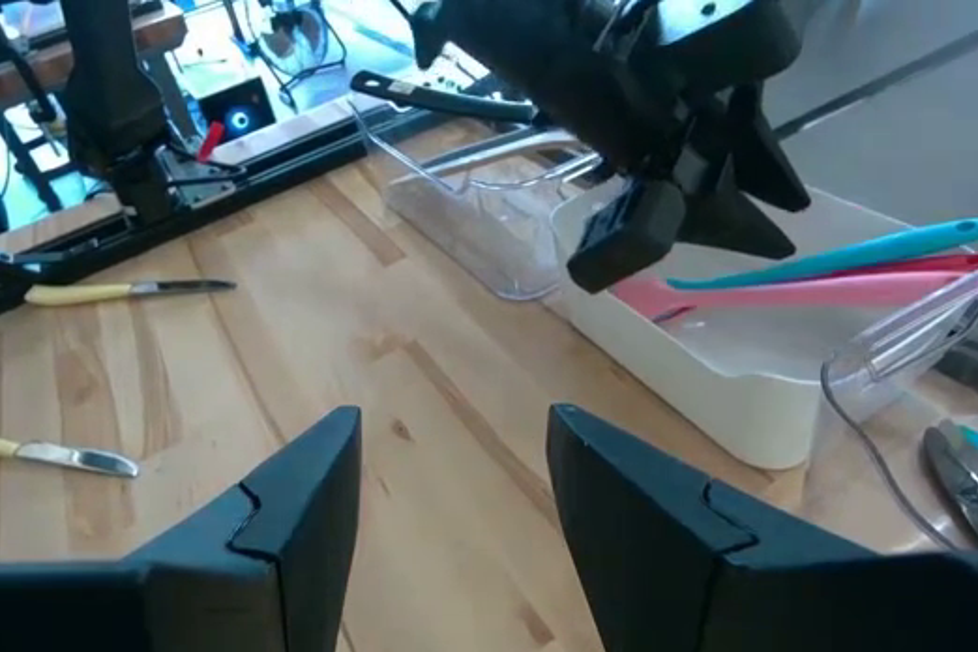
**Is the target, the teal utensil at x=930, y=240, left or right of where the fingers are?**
Right

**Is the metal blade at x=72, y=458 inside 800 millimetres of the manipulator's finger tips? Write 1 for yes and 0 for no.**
1

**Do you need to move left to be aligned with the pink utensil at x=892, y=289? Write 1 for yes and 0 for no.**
0

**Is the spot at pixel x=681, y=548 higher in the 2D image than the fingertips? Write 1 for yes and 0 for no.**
0

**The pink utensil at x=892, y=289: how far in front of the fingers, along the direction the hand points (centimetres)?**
19.1 centimetres

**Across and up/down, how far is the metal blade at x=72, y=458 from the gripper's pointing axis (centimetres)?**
Left by 24.8 centimetres, down by 17.7 centimetres

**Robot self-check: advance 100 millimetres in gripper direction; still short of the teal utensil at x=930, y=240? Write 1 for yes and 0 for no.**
1

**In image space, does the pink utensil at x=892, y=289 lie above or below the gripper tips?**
Above

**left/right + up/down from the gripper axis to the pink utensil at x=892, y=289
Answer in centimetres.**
Right by 22.7 centimetres, down by 2.9 centimetres

